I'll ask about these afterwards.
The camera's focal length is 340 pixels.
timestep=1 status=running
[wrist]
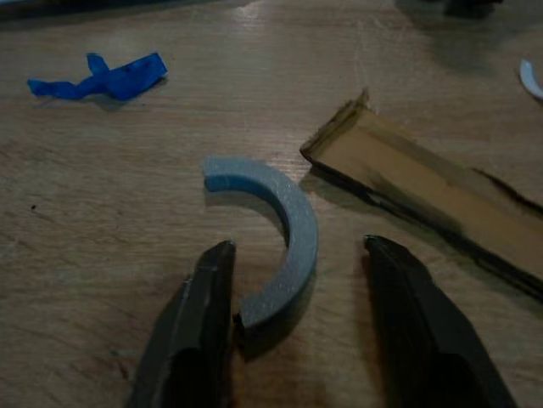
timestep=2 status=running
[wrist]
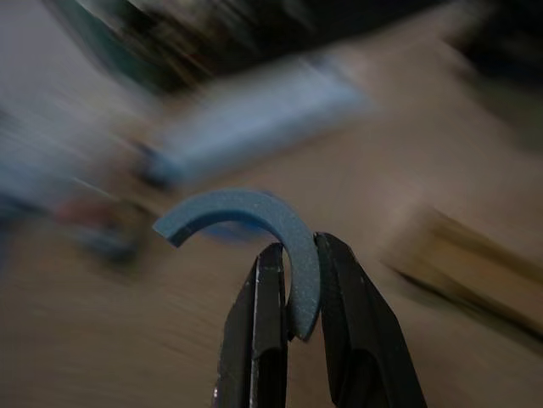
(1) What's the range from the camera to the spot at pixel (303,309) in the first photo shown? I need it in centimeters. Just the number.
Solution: 10.4
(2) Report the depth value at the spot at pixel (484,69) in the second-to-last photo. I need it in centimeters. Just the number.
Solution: 18.0
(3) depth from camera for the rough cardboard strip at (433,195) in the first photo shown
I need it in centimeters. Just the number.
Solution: 12.4
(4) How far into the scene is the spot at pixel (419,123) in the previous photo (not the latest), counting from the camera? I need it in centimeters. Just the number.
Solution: 15.5
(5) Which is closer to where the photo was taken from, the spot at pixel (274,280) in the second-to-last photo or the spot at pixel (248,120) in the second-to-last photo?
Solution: spot at pixel (274,280) in the second-to-last photo
